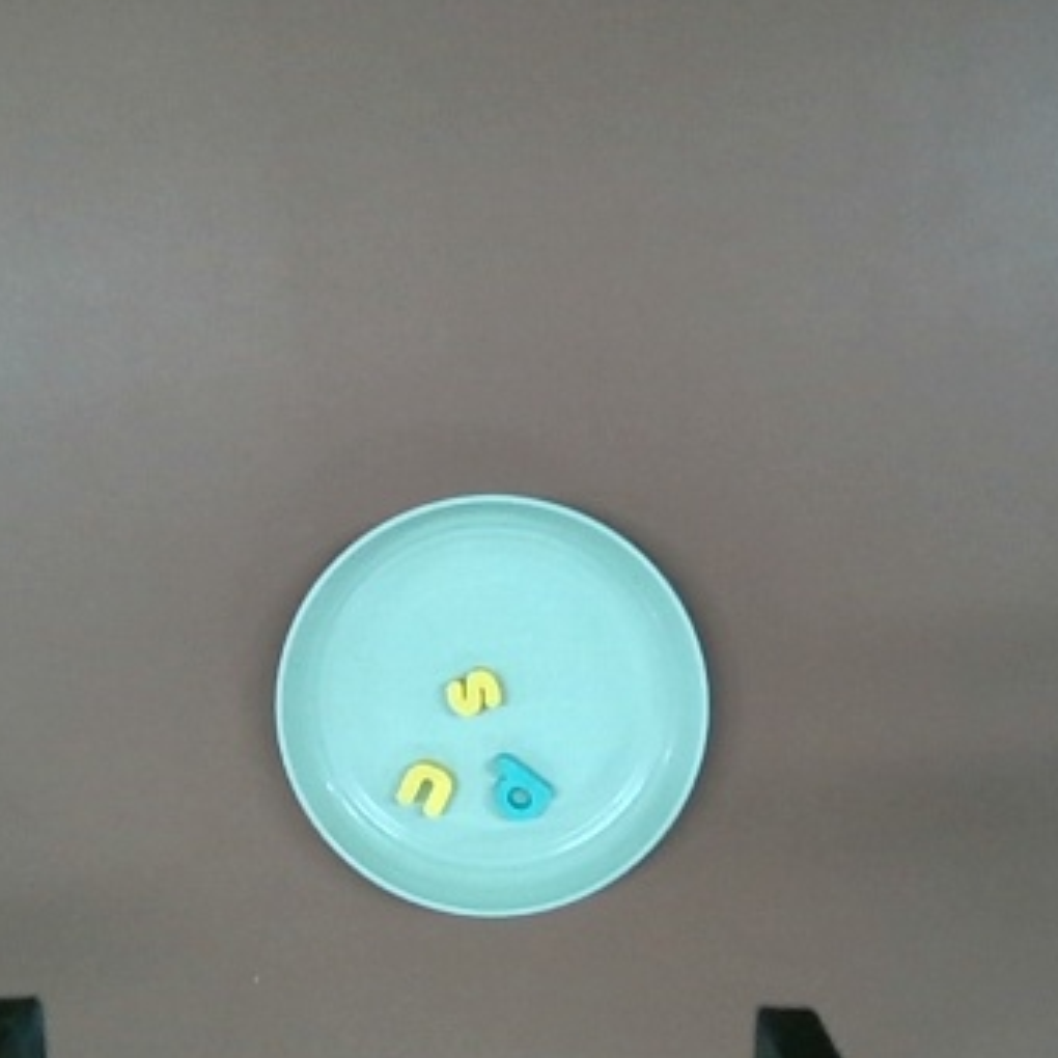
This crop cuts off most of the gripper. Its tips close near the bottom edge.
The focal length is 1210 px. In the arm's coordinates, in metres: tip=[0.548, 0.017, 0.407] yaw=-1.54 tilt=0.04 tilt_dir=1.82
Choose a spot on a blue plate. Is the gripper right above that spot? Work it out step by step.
Blue plate: pixel (527, 592)
Spot straight below the gripper: (490, 617)
Error right in the picture: about 0.018 m
Error up in the picture: about 0.011 m
Picture right, in the arm's axes = (cos(yaw), sin(yaw)) = (cos(-1.54), sin(-1.54)) = (0.031, -1.000)
Picture up, in the arm's axes = (-sin(yaw), cos(yaw)) = (1.000, 0.031)
Move = error right * picture right + error up * picture up = 0.018 * (0.031, -1.000) + 0.011 * (1.000, 0.031) = (0.012, -0.018) m
Target = tip + move = (0.548, 0.017) + (0.012, -0.018) = (0.560, -0.001) m
Length of the move = sqrt(0.012^2 + (-0.018)^2) = 0.022 m
Lined up (within 0.02 m)? 0.022 >= 0.02, so no
